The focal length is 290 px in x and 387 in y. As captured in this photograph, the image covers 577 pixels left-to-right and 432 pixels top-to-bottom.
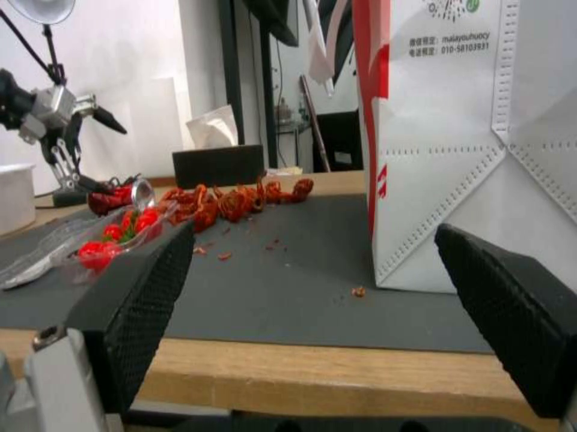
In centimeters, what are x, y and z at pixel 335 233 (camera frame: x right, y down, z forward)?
(6.3, 1.8, 40.8)

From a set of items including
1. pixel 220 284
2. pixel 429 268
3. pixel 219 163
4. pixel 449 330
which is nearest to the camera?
pixel 449 330

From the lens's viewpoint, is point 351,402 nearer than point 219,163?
Yes

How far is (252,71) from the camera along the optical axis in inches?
46.57

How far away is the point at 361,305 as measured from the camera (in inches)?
10.05

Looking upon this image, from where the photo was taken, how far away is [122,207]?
0.56 meters

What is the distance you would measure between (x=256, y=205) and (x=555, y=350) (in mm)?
496

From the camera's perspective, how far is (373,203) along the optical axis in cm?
27.7

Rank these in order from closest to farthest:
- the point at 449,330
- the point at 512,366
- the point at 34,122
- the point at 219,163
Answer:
the point at 512,366, the point at 449,330, the point at 34,122, the point at 219,163

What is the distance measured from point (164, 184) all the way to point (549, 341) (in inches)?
37.02

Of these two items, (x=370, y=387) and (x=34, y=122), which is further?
(x=34, y=122)

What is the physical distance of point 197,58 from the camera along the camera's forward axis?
90.7 centimetres

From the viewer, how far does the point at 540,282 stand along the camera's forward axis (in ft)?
0.26

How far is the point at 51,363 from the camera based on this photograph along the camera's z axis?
0.06 m

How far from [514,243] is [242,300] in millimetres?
237

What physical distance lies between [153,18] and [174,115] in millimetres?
213

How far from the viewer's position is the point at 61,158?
574mm

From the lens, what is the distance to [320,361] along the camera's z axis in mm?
204

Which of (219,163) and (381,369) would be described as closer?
(381,369)

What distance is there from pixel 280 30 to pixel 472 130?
123.3 cm

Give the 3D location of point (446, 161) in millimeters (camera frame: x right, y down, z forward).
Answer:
(128, -34, 238)

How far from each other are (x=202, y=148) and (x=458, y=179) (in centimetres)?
69.5

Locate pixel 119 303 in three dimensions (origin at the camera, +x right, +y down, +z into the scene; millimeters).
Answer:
(-44, 17, 76)
